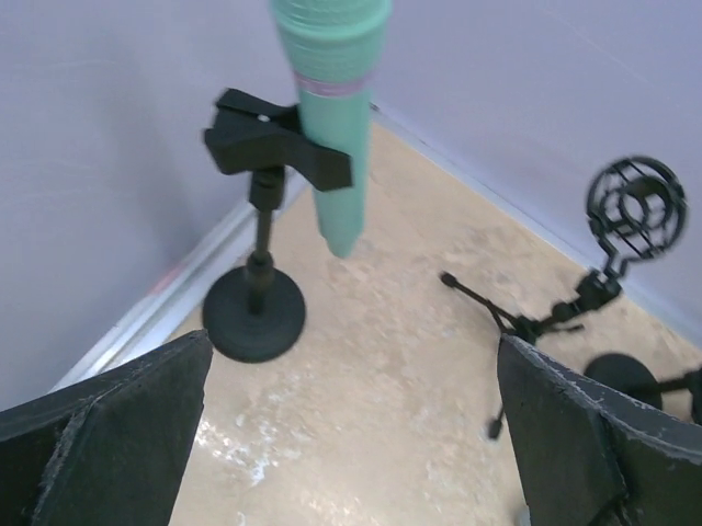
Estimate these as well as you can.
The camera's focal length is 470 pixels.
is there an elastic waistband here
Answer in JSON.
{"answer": false}
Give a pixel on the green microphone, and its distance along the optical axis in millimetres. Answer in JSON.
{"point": [333, 122], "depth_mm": 214}
